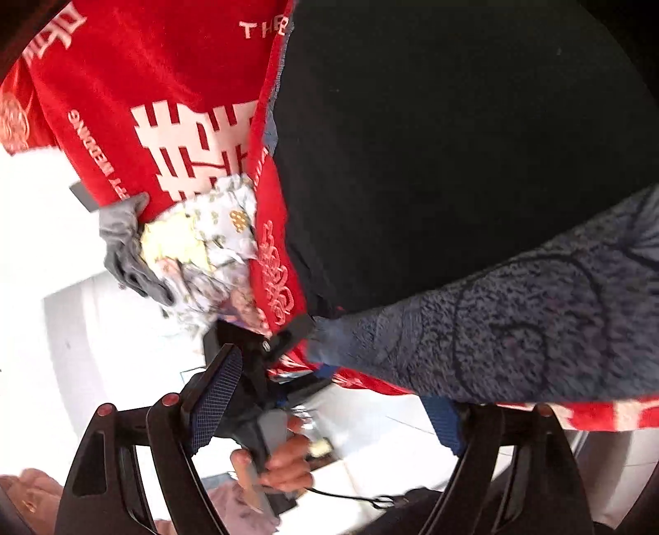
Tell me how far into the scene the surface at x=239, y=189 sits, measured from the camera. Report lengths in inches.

22 in

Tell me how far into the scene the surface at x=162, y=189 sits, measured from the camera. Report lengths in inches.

23 in

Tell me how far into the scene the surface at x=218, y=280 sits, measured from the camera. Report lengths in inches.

29 in

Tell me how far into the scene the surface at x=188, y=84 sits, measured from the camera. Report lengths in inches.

11 in

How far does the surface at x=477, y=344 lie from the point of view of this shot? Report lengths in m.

0.07 m

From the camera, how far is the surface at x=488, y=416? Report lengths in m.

0.06 m

